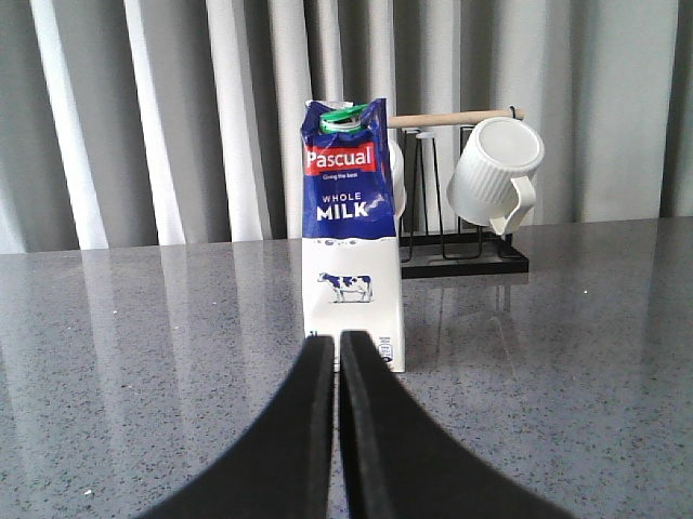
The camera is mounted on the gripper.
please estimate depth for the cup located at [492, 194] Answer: About 0.561 m.
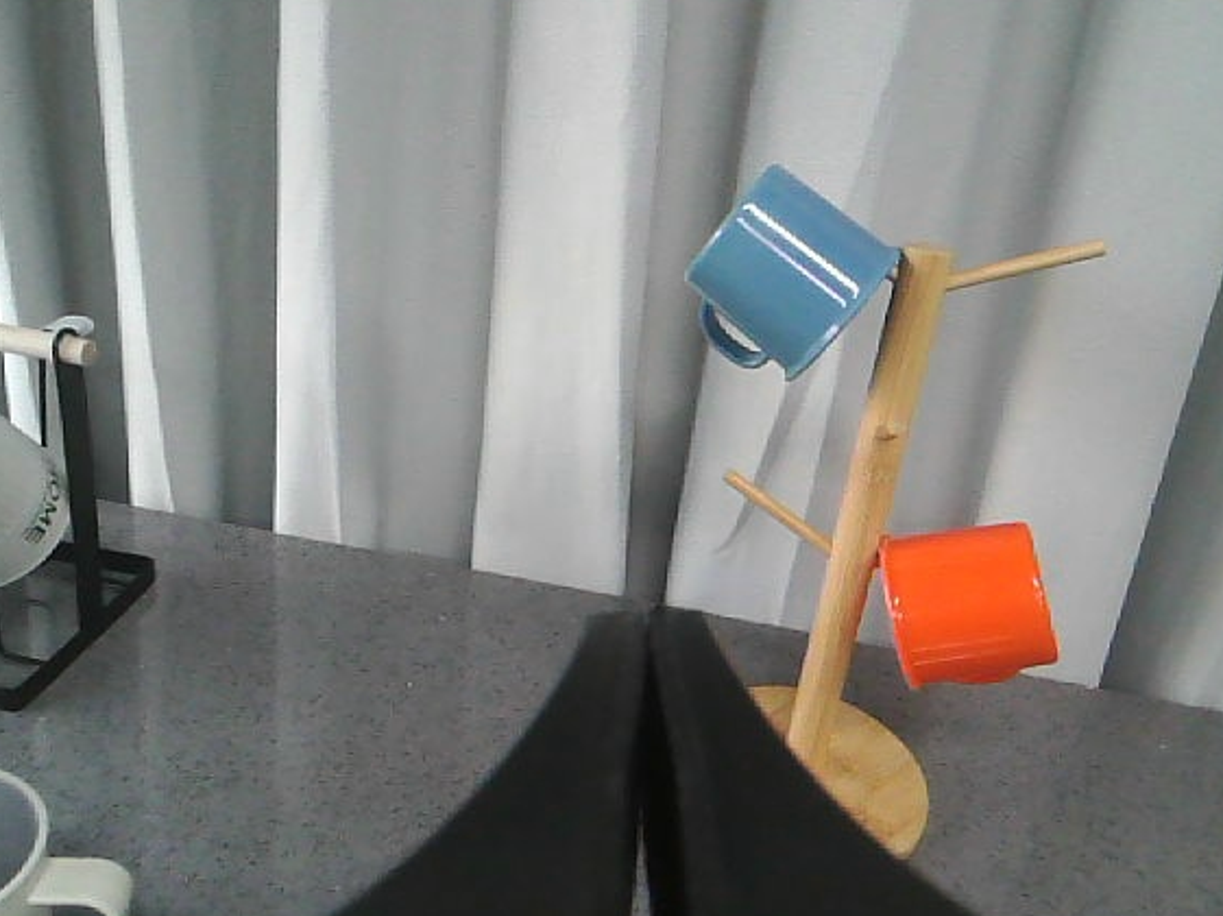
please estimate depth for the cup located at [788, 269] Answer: About 0.442 m.
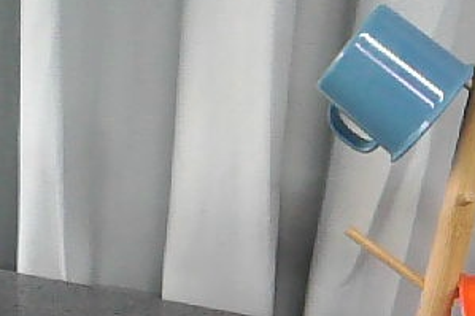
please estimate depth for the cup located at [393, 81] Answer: About 0.441 m.
